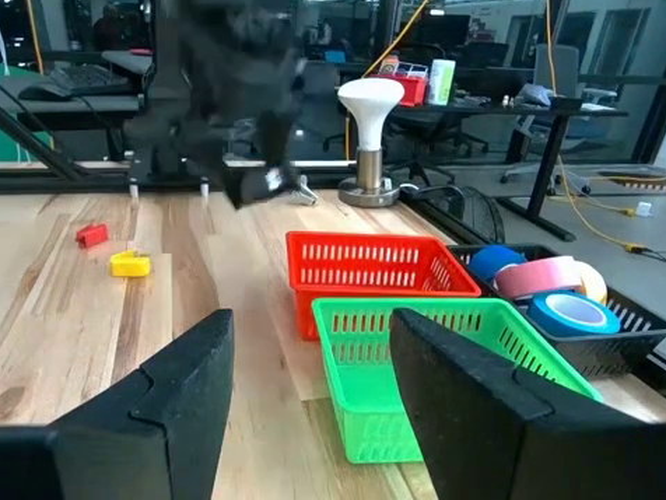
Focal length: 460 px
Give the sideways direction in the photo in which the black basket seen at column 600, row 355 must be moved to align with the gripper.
left
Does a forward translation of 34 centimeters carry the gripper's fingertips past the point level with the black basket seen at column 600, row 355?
Yes
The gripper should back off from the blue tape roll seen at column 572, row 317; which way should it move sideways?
left
